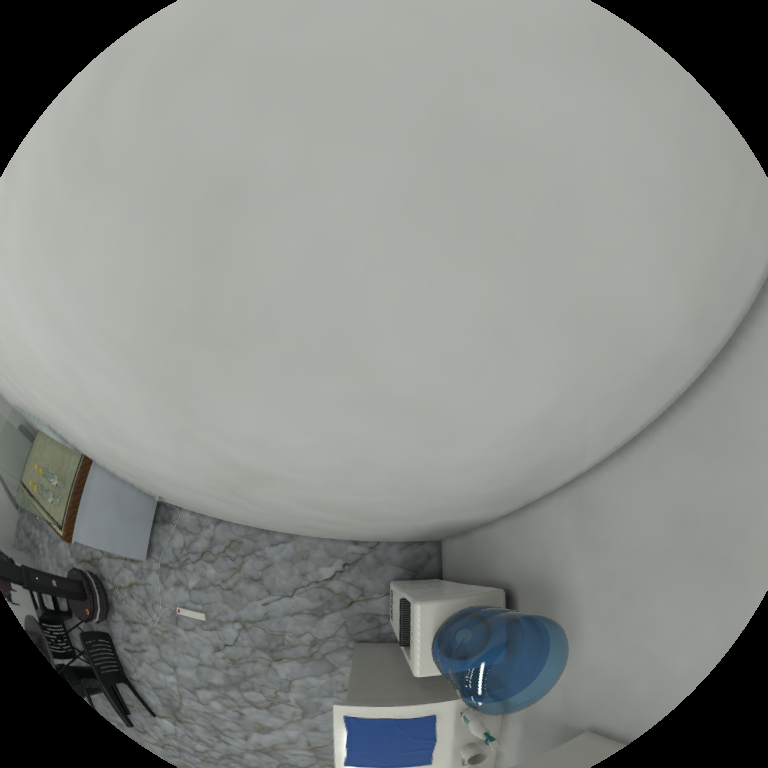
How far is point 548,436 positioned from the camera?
31.2 centimetres

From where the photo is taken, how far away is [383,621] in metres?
1.212

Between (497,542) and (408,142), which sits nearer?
(408,142)

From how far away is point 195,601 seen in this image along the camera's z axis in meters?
1.077

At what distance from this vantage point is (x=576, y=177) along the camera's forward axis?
0.271 feet

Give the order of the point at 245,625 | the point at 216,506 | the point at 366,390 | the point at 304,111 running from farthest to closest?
1. the point at 245,625
2. the point at 216,506
3. the point at 366,390
4. the point at 304,111

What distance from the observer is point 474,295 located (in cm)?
15.3

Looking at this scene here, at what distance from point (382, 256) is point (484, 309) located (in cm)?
7.6

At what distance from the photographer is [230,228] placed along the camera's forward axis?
0.376ft

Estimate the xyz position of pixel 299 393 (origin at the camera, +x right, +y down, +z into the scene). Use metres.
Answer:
(-0.079, 0.009, 0.238)

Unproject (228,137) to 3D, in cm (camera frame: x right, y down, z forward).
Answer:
(-7.8, -12.3, 7.2)

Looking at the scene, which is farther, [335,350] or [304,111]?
[335,350]

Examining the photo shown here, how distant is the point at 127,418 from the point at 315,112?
535 millimetres

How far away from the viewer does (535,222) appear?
110 millimetres

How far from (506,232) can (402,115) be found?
3.26 inches

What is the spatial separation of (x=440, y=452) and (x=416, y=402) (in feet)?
0.416

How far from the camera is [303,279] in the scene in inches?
5.75

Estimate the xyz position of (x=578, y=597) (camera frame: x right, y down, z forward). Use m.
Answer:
(0.477, 0.524, 0.361)

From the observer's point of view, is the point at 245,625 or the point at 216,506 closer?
the point at 216,506

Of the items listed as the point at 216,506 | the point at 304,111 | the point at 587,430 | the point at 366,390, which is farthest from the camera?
the point at 216,506

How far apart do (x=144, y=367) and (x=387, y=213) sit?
0.293m

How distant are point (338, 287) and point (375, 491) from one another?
0.439 metres

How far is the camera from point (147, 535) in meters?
1.240
